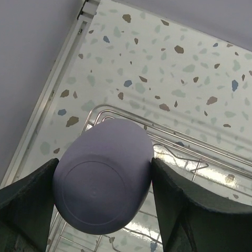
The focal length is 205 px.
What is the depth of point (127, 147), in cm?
12.4
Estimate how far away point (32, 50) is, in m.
0.323
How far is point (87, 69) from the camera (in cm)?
37.9
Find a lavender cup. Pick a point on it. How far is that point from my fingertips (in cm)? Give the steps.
Where the fingertips would meet: pixel (106, 161), depth: about 14.8 cm
Lavender cup: pixel (103, 181), depth: about 11.2 cm
Forward = object depth - fingertip depth = 11.2 - 14.8 = -3.6 cm
Right of the fingertips: about 0.0 cm
Down from the fingertips: about 0.5 cm
Straight-line distance = sqrt(forward^2 + right^2 + down^2) = sqrt((-3.6)^2 + 0.0^2 + 0.5^2) = 3.6 cm
